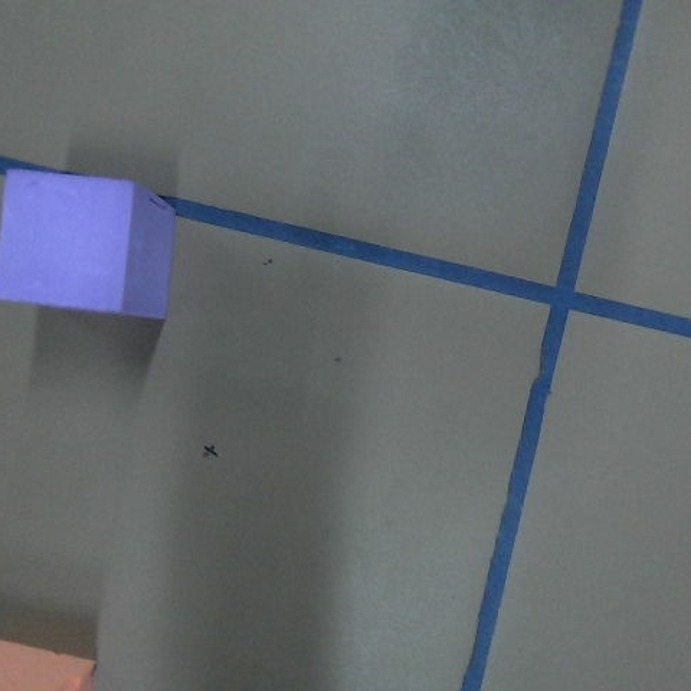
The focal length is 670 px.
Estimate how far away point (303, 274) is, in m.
0.361
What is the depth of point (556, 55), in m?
0.362
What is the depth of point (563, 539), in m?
0.358
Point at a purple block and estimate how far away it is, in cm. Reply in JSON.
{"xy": [82, 242], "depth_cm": 30.2}
